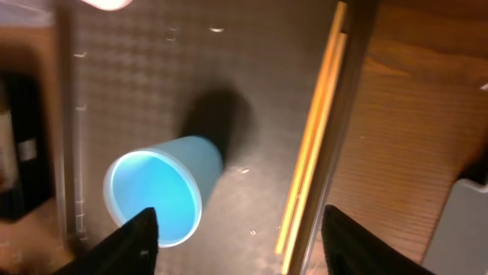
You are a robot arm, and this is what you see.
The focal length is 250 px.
If I wanted my jaws lined up with the light-blue cup, how far would I slide sideways?
left: 76 mm
Advance the TCP 230 mm along its approach direction: would it remain short of the light-blue cup? Write 1 for yes and 0 for no.
0
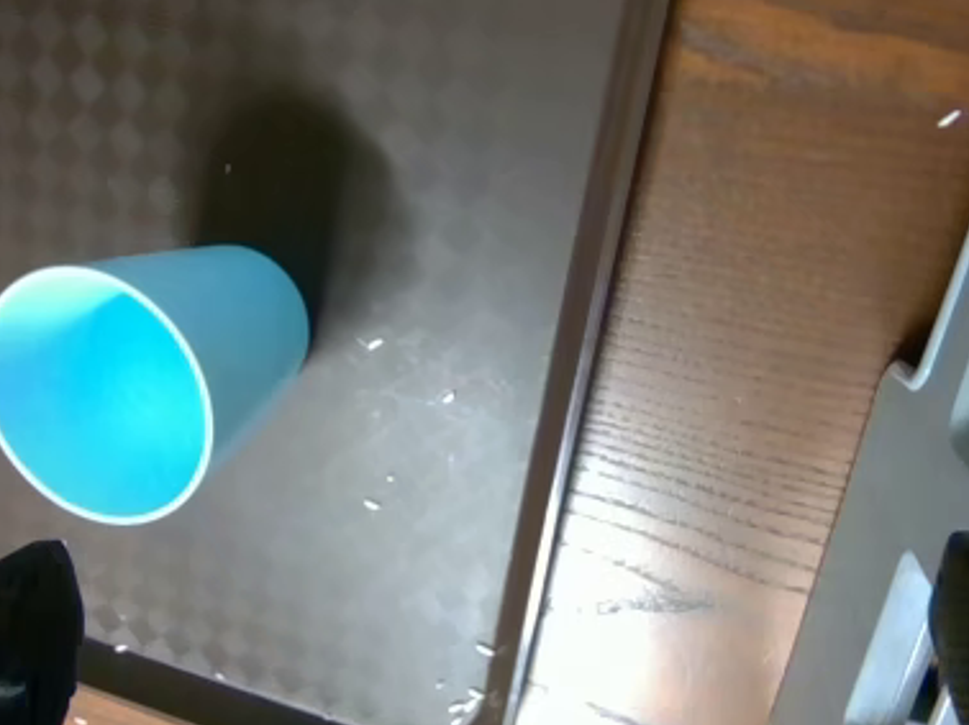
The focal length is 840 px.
If I wanted my jaws lined up with the light-blue cup, how far would I slide sideways?
left: 132 mm
Advance the TCP 100 mm along its approach direction: would it remain short of the light-blue cup? Write 1 for yes and 0 for no.
1
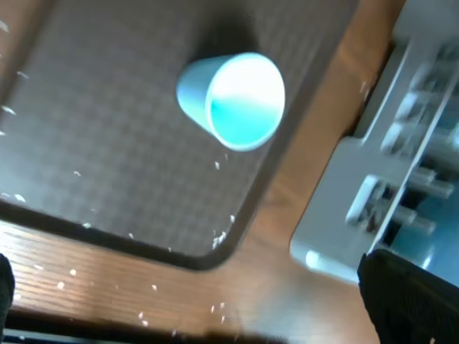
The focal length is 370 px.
If I wanted my jaws lined up with the light-blue cup at column 231, row 88, how far would I slide sideways?
right: 41 mm
Advance the TCP 400 mm along its approach direction: would it remain short of the light-blue cup at column 231, row 88? Write 1 for yes and 0 for no.
0
